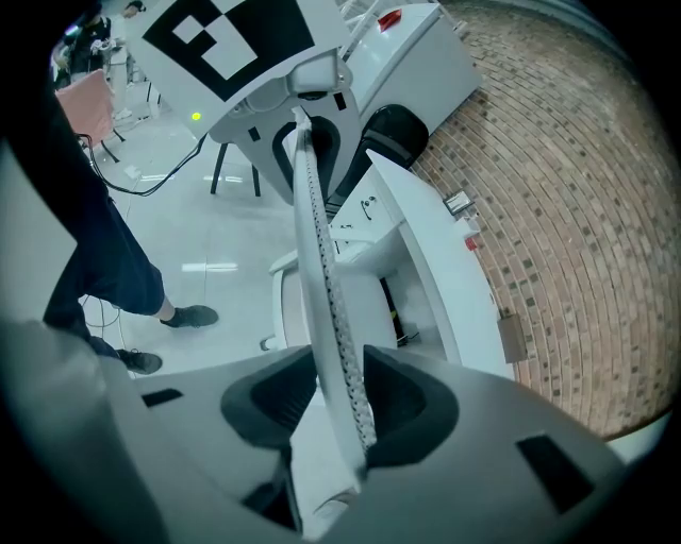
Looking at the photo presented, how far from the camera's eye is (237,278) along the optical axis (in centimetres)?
78.0

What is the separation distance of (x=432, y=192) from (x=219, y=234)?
125.5cm

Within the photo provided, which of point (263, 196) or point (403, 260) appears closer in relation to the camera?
point (403, 260)

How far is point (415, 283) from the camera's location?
917 millimetres

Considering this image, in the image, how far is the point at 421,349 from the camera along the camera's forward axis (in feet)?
2.343

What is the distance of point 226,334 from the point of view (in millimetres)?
644

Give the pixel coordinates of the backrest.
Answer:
(85, 104)

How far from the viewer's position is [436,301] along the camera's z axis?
0.420 m

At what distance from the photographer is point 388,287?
3.852ft

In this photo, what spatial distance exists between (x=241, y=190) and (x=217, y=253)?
0.555m

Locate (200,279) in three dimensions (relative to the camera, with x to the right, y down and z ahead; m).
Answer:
(-0.714, 0.049, 0.674)

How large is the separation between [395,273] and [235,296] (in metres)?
1.006

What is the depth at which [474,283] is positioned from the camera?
0.522 metres

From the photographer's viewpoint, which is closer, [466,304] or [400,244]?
[466,304]

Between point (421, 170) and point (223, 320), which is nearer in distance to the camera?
point (223, 320)

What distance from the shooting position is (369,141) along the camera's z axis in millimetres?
713

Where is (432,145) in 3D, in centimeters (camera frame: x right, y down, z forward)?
(62.3, -84.0, 81.6)

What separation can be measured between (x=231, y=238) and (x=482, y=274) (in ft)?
4.560
